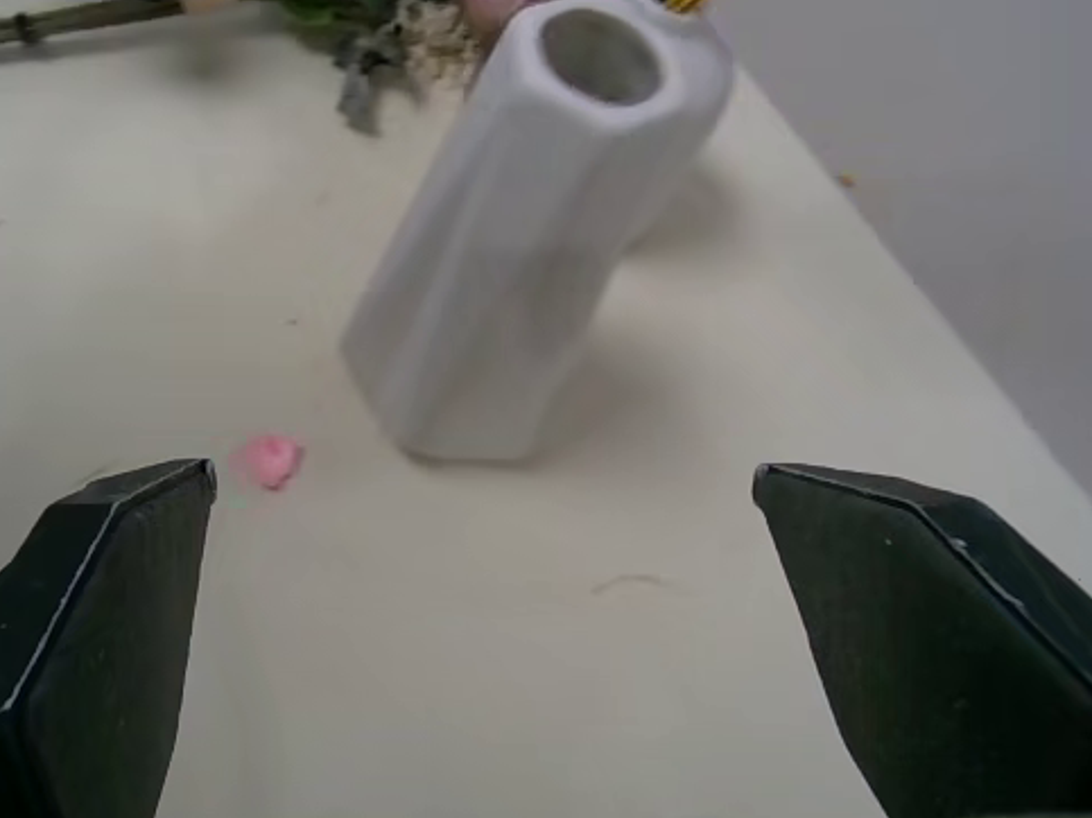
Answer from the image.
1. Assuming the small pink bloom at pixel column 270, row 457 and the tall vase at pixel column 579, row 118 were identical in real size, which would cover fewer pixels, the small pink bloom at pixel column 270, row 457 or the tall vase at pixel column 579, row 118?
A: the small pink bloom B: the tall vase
A
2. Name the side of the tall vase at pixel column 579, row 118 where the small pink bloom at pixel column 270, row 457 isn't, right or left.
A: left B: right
B
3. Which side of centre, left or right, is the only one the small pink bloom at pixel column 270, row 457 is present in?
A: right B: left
B
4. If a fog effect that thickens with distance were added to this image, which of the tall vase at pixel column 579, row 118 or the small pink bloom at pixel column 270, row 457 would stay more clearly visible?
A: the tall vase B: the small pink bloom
A
